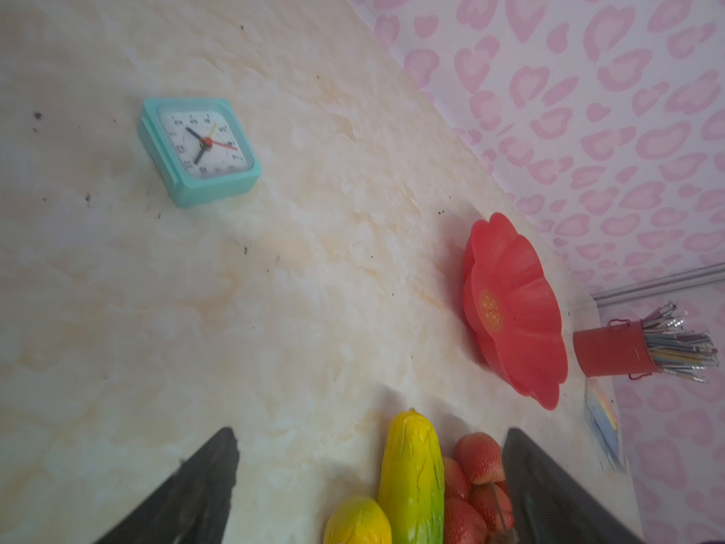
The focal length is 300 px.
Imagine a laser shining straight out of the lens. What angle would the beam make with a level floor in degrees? 46
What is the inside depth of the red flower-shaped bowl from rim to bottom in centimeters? 5
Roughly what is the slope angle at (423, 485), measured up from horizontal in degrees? 12
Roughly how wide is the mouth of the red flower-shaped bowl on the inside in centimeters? 23
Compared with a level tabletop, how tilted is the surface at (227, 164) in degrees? 2
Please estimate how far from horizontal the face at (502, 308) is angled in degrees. 1
